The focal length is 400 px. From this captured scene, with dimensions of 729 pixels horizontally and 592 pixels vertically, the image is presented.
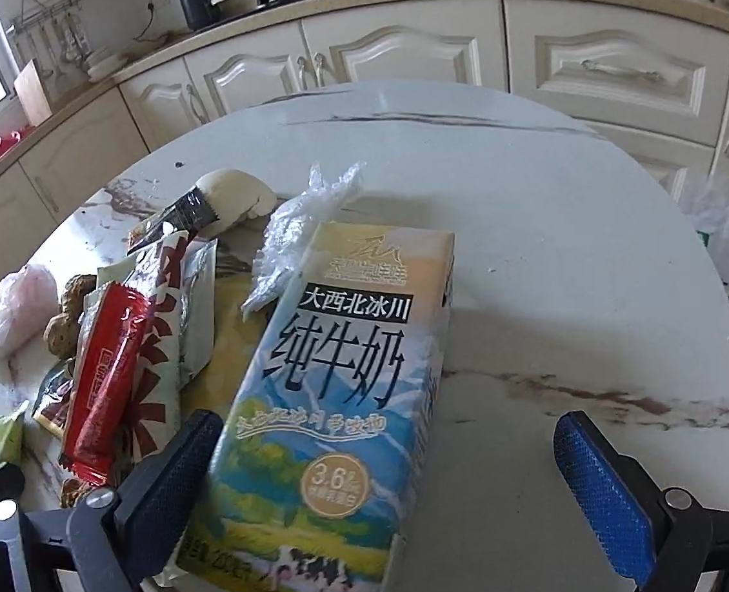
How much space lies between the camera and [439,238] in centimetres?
12.5

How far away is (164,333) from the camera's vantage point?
5.25 inches

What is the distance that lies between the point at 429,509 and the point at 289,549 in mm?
51

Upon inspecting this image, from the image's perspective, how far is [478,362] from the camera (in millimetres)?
137

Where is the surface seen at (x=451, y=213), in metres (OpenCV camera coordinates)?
(0.044, -0.042, 0.196)

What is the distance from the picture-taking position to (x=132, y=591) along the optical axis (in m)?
0.04

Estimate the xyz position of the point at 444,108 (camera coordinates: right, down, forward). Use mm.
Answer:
(62, -149, 288)

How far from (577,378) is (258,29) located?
890mm

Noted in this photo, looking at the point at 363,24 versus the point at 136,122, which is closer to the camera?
the point at 363,24

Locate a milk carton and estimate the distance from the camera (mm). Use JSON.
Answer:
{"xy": [340, 400], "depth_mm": 93}

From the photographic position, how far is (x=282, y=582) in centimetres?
6.6

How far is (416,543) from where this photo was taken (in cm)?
10.0

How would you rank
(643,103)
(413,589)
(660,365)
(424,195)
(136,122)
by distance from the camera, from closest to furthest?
(413,589) → (660,365) → (424,195) → (643,103) → (136,122)

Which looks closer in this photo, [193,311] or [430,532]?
[430,532]

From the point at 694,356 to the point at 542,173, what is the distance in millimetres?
135

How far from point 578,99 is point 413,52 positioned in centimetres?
30.4

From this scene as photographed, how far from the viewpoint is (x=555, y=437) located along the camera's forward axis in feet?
0.35

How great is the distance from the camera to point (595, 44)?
18.07 inches
